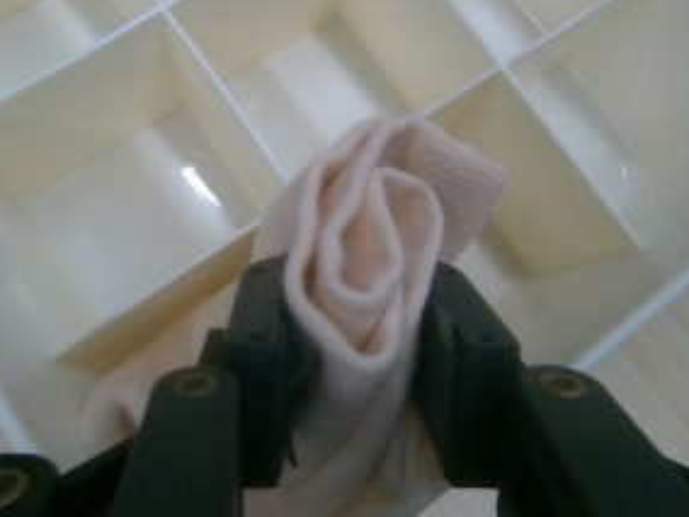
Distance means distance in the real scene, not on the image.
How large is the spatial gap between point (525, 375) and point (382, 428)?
0.080 feet

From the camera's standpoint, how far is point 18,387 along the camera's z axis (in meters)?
0.088

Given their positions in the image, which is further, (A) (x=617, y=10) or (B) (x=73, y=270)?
(A) (x=617, y=10)

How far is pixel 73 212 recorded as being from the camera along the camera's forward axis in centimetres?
15.9

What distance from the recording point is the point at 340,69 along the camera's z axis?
0.185m

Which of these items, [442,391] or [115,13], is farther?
[115,13]

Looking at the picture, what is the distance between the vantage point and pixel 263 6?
157mm

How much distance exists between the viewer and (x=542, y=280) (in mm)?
179

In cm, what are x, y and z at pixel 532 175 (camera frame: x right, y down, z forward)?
(5.3, -2.3, 15.6)

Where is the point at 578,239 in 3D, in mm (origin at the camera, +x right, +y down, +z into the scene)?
(66, -5, 156)

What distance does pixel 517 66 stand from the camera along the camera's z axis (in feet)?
0.498

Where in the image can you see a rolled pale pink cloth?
[379, 231]

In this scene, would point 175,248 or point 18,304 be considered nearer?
point 18,304

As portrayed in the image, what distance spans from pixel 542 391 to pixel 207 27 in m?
0.132

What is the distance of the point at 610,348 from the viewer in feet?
0.323

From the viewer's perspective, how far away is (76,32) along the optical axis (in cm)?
16.9

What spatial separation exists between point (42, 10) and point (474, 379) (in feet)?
0.595

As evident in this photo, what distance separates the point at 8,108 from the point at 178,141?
5.7 cm
